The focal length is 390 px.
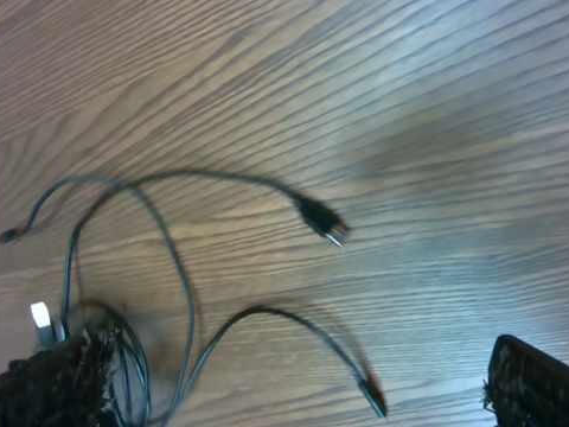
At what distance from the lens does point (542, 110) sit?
0.213m

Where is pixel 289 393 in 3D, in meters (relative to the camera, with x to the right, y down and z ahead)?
(0.005, 0.157, 0.337)

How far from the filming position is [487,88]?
22.1 cm

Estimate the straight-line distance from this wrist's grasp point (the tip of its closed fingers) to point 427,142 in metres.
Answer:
0.188

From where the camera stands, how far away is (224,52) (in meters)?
0.275

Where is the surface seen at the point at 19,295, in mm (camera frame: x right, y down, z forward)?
(-293, 91, 440)

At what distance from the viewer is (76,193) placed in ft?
1.198

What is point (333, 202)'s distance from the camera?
27.5cm

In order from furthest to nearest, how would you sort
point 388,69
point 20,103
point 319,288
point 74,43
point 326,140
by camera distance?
point 20,103 > point 74,43 > point 319,288 > point 326,140 > point 388,69

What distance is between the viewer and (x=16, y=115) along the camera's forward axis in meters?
0.367

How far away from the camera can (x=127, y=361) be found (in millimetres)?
401

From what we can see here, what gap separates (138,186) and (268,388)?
0.693ft

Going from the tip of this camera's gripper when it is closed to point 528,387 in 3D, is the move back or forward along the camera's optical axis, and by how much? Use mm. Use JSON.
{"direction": "back", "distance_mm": 17}

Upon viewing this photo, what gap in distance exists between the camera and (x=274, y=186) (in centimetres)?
28.9

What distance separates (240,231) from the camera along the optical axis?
0.311 meters

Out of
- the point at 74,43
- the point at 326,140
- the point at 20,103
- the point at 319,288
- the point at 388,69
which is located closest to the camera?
the point at 388,69

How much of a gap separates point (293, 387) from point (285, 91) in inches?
9.64

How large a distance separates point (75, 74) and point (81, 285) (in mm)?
203

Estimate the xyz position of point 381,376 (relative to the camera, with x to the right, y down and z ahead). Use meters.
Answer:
(0.077, 0.129, 0.299)

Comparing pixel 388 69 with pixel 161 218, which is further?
pixel 161 218

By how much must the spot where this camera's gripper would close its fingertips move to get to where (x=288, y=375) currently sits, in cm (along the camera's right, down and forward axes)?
(-0.1, 10.5, 23.8)

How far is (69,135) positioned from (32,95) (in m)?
0.050

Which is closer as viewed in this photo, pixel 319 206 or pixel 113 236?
pixel 319 206

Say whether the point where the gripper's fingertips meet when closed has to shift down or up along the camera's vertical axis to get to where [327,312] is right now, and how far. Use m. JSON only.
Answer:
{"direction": "down", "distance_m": 0.043}

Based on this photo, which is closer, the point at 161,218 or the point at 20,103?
the point at 161,218

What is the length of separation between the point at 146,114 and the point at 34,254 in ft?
0.703

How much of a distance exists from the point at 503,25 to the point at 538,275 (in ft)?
0.507
